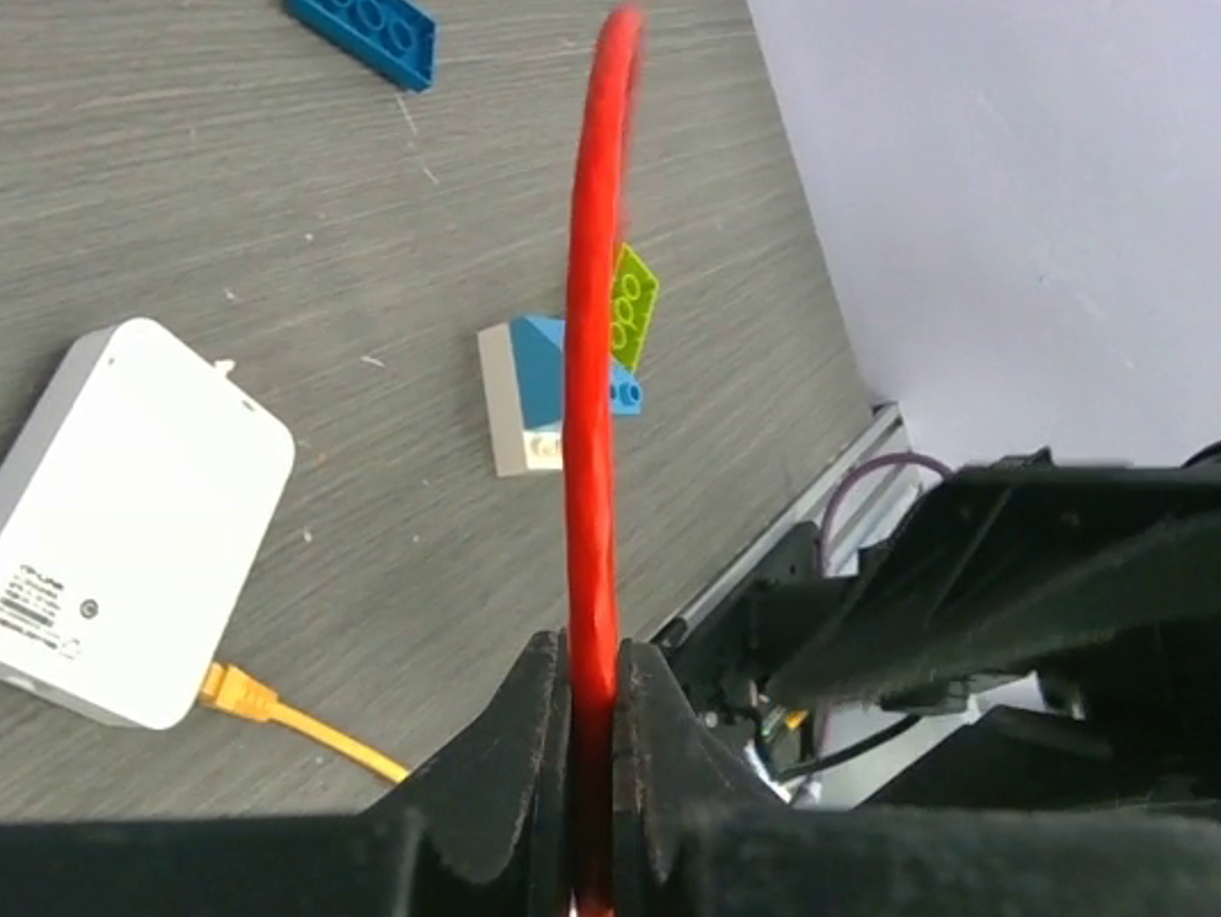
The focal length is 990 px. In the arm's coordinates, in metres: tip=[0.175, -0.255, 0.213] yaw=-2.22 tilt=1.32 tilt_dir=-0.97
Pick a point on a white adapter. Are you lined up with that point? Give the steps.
White adapter: at (88, 584)
Spot straight below the gripper: (32, 729)
Error right in the image ≈ -0.003 m
Error up in the image ≈ 0.035 m
Image right, in the arm's axes = (cos(yaw), sin(yaw)) = (cos(-2.22), sin(-2.22)) = (-0.605, -0.797)
Image up, in the arm's axes = (-sin(yaw), cos(yaw)) = (0.797, -0.605)
Move = error right × image right + error up × image up = -0.003 × (-0.605, -0.797) + 0.035 × (0.797, -0.605) = (0.030, -0.019) m
Target = tip + move = (0.175, -0.255) + (0.030, -0.019) = (0.205, -0.274) m
Length of the move = √(0.030² + (-0.019)²) = 0.036 m
Lined up (within 0.02 m)? 0.036 ≥ 0.02, so no
